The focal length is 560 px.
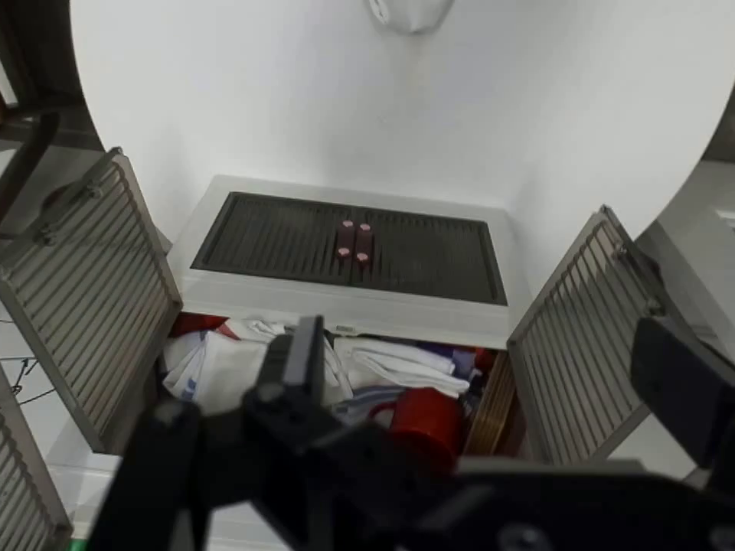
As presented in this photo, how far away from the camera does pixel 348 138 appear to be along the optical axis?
0.891 metres

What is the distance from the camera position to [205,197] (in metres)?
0.903

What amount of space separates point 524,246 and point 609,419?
52.9 cm

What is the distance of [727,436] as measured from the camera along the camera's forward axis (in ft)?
0.321

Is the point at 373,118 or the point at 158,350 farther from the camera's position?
the point at 373,118

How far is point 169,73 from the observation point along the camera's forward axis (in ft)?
2.781

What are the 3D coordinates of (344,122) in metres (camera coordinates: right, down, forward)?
(-0.035, -0.238, 0.875)

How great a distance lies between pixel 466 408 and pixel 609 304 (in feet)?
0.770

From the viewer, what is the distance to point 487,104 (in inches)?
33.05

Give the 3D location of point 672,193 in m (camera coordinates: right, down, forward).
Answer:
(0.480, -0.128, 0.883)

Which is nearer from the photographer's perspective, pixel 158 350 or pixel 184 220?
pixel 158 350

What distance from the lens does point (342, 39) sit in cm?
79.8

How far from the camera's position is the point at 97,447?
496mm

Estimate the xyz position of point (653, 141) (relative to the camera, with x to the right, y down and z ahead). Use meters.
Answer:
(0.427, -0.200, 0.839)

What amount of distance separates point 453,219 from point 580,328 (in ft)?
1.295

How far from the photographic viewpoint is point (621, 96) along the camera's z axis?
80.7 centimetres

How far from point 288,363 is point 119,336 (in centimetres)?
47.1

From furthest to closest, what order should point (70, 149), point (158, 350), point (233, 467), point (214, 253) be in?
point (70, 149) > point (214, 253) > point (158, 350) > point (233, 467)

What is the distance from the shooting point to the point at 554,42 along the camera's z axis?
0.778 m

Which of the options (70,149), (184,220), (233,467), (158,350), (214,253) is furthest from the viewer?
(70,149)

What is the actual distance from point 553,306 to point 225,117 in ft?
1.900

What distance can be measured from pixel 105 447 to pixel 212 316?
21.8 centimetres

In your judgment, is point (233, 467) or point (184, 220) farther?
point (184, 220)
